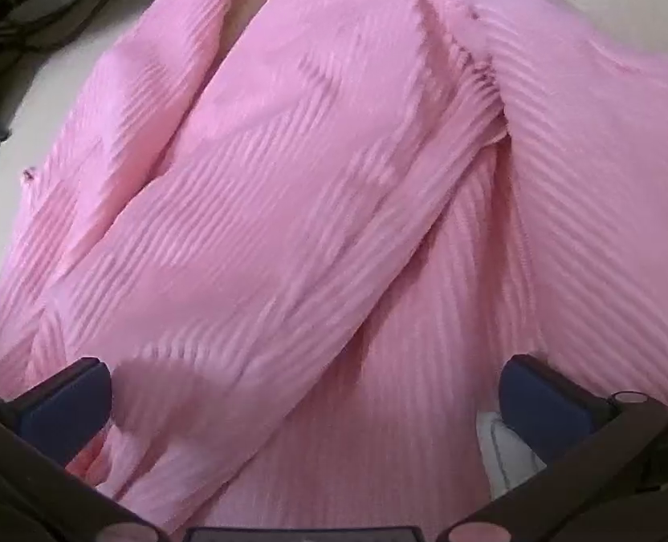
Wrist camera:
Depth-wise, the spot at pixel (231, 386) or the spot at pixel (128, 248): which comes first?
I'd say the spot at pixel (231, 386).
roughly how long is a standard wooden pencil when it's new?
a new pencil is about 19 cm long, or around 7.5 inches.
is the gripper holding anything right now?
no, its jaws are wide open and nothing is clamped between them.
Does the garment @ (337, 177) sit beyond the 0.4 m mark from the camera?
no
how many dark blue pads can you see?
two
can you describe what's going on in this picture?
a pink ribbed piece of fabric, likely a garment, is spread out in loose folds over a pale surface and fills most of the view. some dark cable-like things are in the top left corner, and parts of a dark gripper show along the bottom. a bit of something whitish peeks out near the lower right.
